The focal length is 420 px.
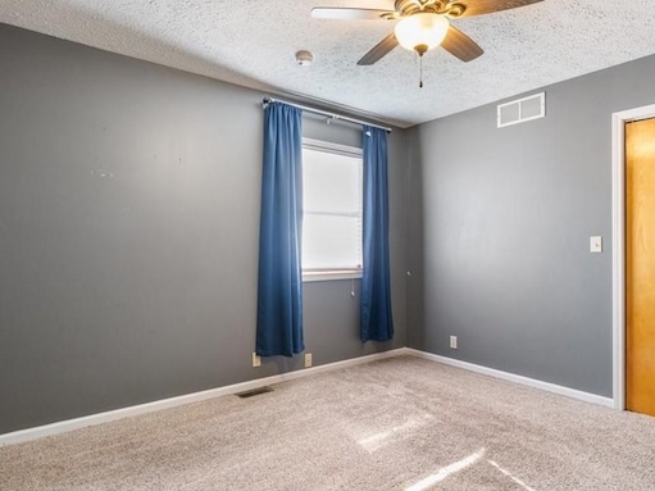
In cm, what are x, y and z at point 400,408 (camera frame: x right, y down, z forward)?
(55, 123, 312)

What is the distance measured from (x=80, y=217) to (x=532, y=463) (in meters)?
3.22

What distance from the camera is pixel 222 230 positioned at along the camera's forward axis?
3.50 m

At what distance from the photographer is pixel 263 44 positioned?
2.91 meters

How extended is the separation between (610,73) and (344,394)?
3292 mm

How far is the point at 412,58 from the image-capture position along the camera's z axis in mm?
3096

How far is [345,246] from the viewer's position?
4.40 m

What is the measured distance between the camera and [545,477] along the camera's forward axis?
2161 millimetres

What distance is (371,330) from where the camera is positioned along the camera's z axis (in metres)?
4.41

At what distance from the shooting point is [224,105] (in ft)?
11.6

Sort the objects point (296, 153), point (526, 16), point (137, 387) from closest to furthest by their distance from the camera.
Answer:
point (526, 16) → point (137, 387) → point (296, 153)

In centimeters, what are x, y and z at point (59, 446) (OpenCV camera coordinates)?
(-164, 123, 252)

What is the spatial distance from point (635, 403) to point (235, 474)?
9.68ft

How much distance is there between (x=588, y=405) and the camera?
319 centimetres

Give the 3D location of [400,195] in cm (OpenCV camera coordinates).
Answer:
(85, -58, 486)

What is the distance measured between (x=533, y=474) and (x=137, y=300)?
9.09ft

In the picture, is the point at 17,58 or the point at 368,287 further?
the point at 368,287

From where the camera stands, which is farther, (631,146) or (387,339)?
(387,339)

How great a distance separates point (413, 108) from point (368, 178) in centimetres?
82

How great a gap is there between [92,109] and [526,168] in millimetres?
3561

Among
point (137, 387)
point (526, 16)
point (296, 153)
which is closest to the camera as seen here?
point (526, 16)

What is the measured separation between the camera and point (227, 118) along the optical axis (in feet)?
11.7
